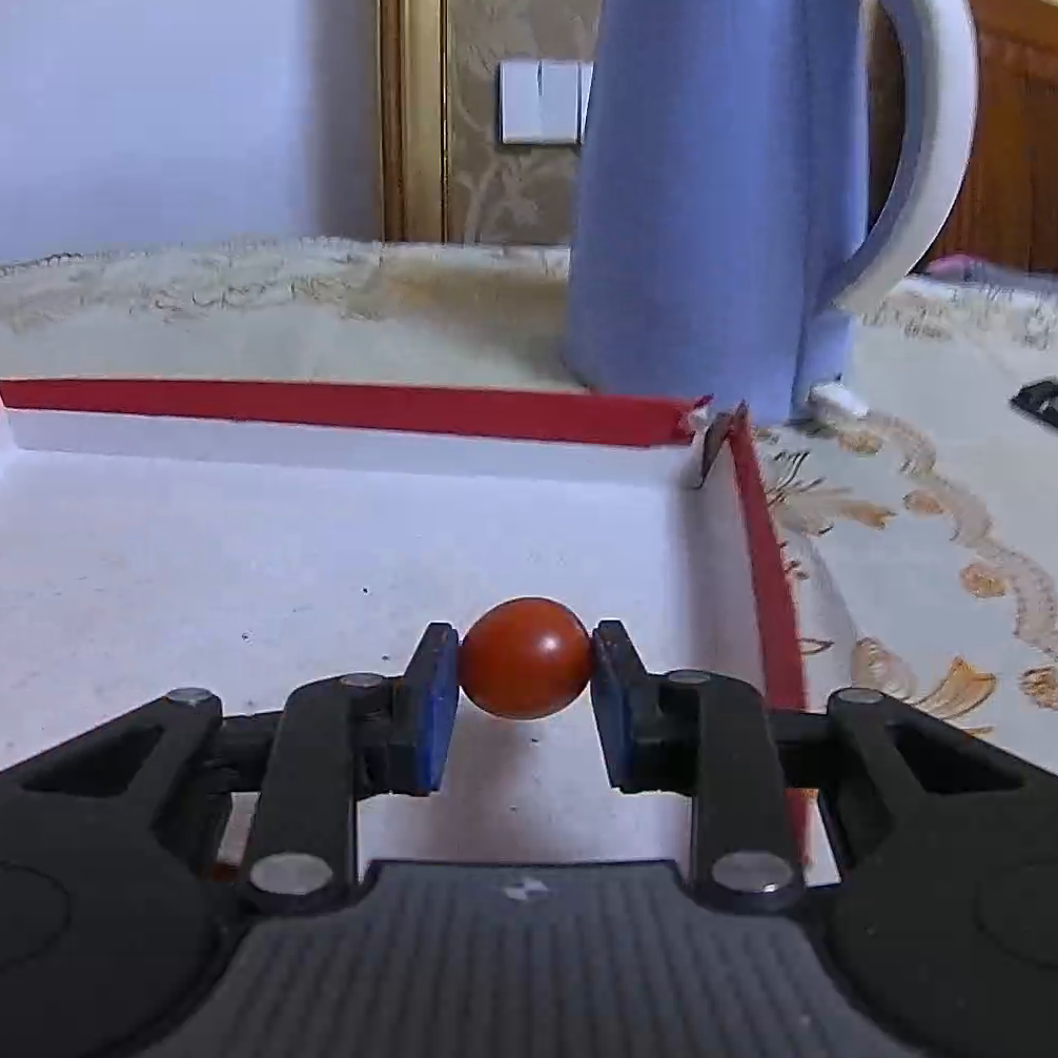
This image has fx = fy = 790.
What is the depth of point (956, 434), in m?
0.335
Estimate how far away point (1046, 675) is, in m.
0.198
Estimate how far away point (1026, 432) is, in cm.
33.9
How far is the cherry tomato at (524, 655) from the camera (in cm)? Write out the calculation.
Actual span ≈ 2.1 cm
Endpoints: (524, 597), (524, 719)
Span in the image = 719 - 597 = 122 px
Distance = focal length · actual span / span in the image = 790 · 2.1 / 122 = 13.6 cm
